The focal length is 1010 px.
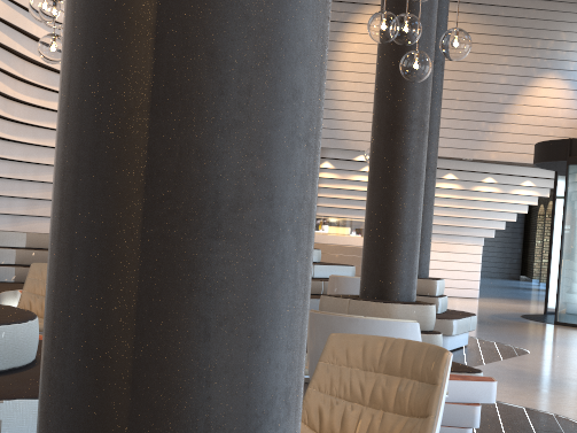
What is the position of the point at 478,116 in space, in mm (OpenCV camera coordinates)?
(3568, -1864, 19080)

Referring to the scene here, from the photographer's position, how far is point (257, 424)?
4.31 ft

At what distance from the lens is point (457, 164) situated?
64.7ft

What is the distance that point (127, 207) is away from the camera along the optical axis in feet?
4.19

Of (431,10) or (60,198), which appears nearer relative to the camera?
(60,198)

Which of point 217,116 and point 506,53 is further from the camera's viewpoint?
point 506,53

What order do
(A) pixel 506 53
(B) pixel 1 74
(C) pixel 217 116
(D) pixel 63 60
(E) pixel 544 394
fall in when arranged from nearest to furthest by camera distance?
(C) pixel 217 116 → (D) pixel 63 60 → (E) pixel 544 394 → (B) pixel 1 74 → (A) pixel 506 53

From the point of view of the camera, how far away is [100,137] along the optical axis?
1.30 m

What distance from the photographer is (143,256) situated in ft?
4.16

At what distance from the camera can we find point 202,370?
1274 millimetres

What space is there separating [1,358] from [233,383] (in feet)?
7.74

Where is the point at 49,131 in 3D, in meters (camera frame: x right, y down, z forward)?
(-2.44, -0.87, 10.38)

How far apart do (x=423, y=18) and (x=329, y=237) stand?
1336cm

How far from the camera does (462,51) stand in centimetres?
526

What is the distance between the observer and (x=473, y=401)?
5.54 m

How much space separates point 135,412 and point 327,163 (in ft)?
59.1

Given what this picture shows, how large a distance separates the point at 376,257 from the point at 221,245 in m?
5.35

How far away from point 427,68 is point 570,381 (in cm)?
432

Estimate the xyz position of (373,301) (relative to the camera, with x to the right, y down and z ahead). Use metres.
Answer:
(0.54, 0.54, 6.39)

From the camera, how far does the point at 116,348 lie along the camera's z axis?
1.27 m

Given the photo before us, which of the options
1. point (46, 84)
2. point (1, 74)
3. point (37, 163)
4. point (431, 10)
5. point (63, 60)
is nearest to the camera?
point (63, 60)

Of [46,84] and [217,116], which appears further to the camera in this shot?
[46,84]

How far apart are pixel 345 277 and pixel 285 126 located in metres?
7.52
